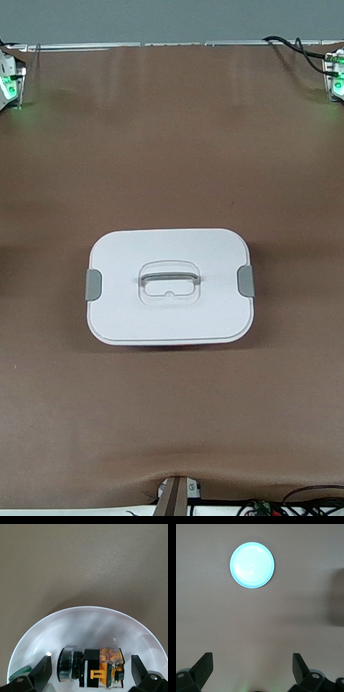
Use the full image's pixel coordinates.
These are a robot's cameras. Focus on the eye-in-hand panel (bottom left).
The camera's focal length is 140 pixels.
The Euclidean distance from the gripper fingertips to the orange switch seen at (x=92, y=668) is 1.2 in.
